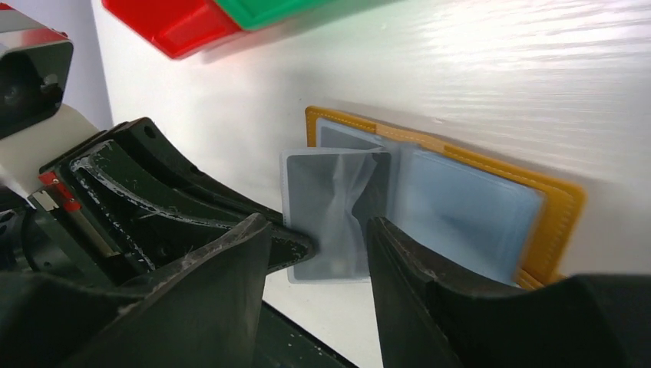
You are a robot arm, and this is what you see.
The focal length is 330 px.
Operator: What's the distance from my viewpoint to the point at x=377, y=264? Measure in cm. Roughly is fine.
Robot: 13 cm
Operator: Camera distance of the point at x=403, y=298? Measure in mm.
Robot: 90 mm
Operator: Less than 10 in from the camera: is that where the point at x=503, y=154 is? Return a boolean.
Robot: true
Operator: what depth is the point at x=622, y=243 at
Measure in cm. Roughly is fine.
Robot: 13 cm
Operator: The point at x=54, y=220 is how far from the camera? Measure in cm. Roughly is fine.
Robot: 15 cm
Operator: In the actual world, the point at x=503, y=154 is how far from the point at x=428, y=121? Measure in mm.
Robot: 42 mm
